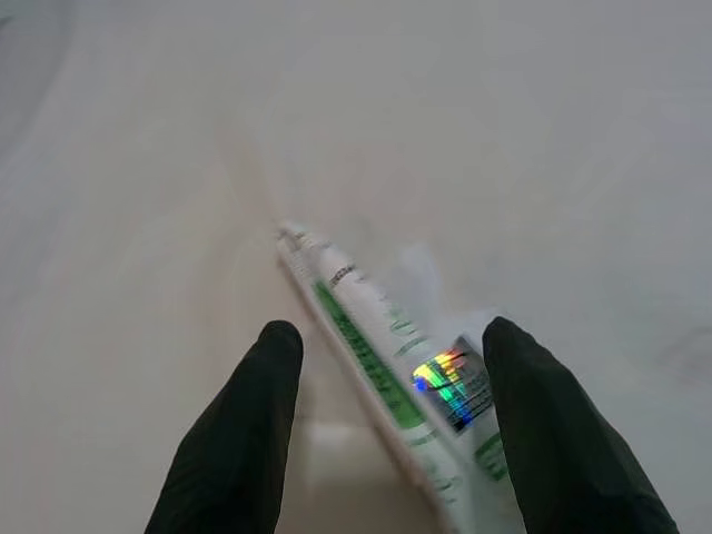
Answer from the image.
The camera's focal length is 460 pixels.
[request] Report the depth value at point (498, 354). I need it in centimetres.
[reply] 9 centimetres or so.
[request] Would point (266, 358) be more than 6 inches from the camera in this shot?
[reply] No.
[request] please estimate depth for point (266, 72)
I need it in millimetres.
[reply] The depth is 295 millimetres.
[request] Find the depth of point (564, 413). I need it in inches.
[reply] About 3 inches from the camera.
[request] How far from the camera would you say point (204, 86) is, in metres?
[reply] 0.30 metres from the camera.
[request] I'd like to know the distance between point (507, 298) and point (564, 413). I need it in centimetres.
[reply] About 8 centimetres.
